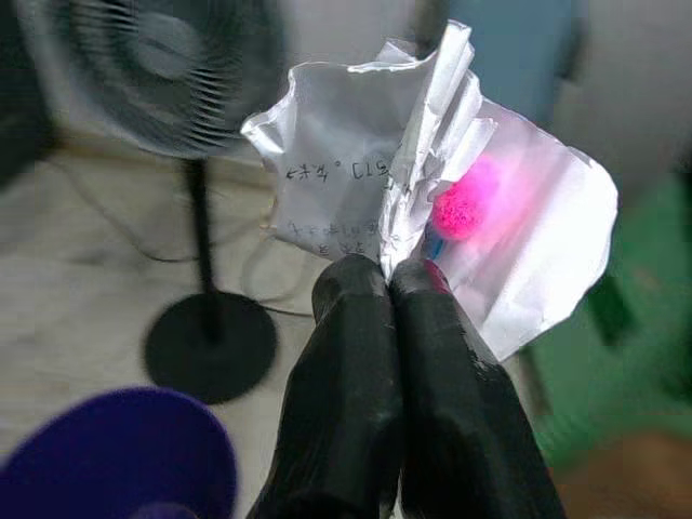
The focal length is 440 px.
[request] What's the depth to the spot at pixel x=50, y=341?
Options: 151.9 centimetres | 90.5 centimetres | 255.0 centimetres
[reply] 90.5 centimetres
[request] the depth at the spot at pixel x=187, y=94?
Options: 50.0 centimetres | 22.8 centimetres
[reply] 50.0 centimetres
[request] From the camera's point of view, is the spot at pixel x=247, y=373 more than 160 centimetres away?
Options: Yes | No
[reply] No
[request] Is the spot at pixel x=449, y=345 more in the foreground than the spot at pixel x=621, y=282?
Options: Yes | No
[reply] Yes
[request] The spot at pixel x=572, y=367 and the spot at pixel x=428, y=340: which of them is farther from the lens?
Options: the spot at pixel x=428, y=340 | the spot at pixel x=572, y=367
[reply] the spot at pixel x=572, y=367
